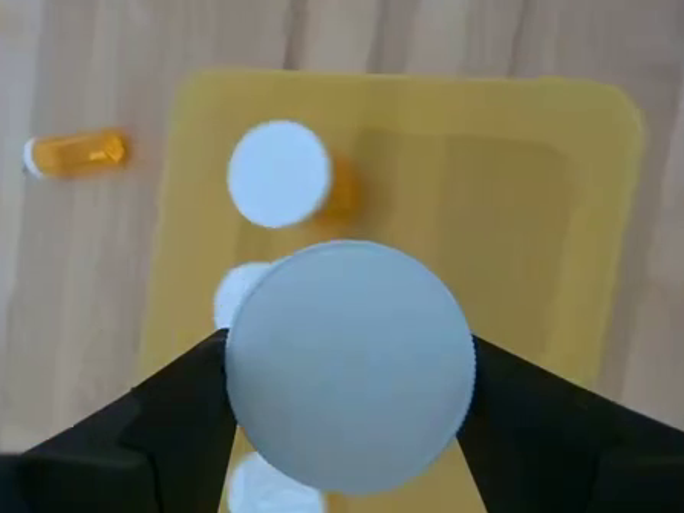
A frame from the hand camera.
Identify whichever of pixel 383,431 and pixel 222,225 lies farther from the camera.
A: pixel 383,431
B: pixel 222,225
B
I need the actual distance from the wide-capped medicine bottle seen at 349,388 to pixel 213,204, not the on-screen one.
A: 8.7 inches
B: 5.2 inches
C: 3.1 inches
A
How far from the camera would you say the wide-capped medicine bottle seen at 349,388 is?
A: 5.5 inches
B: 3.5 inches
B
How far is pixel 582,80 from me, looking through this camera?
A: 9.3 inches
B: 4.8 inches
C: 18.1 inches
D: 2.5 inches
A
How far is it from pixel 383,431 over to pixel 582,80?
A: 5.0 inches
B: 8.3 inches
B
